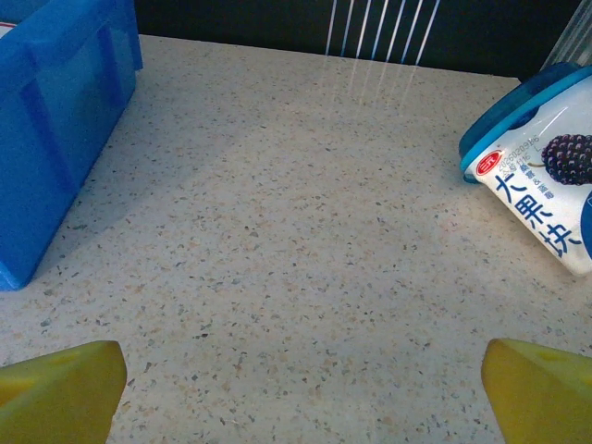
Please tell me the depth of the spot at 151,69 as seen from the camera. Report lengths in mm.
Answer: about 345 mm
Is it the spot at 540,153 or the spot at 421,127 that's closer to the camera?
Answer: the spot at 540,153
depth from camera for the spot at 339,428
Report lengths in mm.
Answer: about 154 mm
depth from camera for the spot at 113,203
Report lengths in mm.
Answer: about 225 mm
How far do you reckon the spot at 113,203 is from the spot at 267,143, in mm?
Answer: about 121 mm
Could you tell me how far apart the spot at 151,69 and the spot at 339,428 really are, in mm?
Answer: about 343 mm
